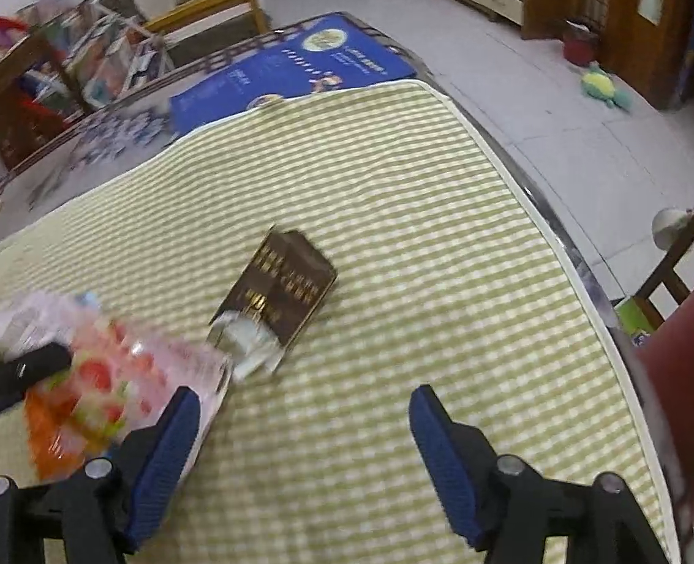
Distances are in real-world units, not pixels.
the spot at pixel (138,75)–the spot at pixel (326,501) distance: 1.465m
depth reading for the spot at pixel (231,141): 0.324m
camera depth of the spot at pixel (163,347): 0.201m
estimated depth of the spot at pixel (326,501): 0.174m
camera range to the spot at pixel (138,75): 1.080m
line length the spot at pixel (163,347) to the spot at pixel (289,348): 0.076m
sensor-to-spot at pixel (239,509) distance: 0.175m
